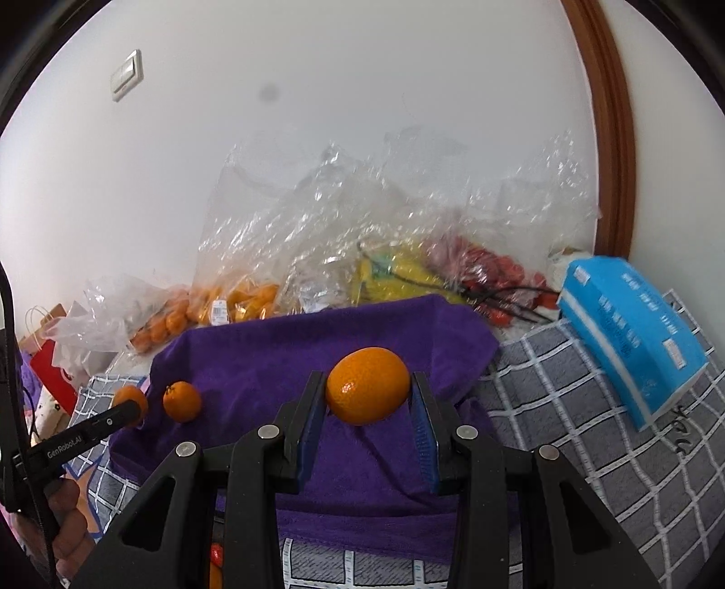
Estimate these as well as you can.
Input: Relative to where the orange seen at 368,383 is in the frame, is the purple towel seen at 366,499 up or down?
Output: Down.
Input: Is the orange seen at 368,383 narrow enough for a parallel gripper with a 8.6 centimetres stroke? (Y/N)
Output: Y.
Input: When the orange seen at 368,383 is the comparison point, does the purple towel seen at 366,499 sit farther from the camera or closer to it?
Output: Farther.
